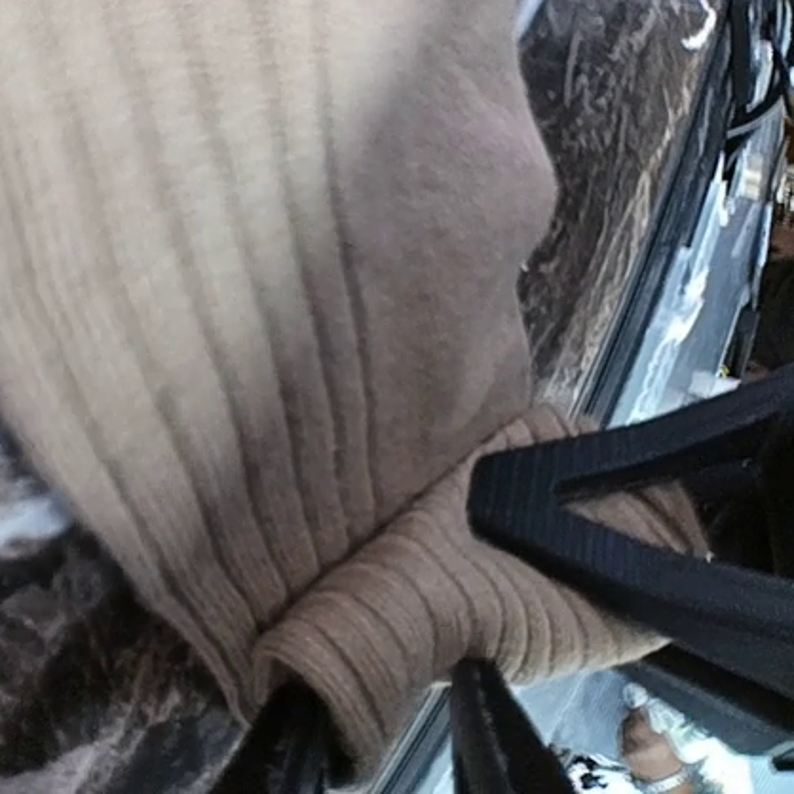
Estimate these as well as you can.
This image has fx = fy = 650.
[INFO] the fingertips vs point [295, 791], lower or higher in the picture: Higher.
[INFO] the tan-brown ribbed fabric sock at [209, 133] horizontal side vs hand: Left.
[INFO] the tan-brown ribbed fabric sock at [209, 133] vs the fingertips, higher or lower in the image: Higher.
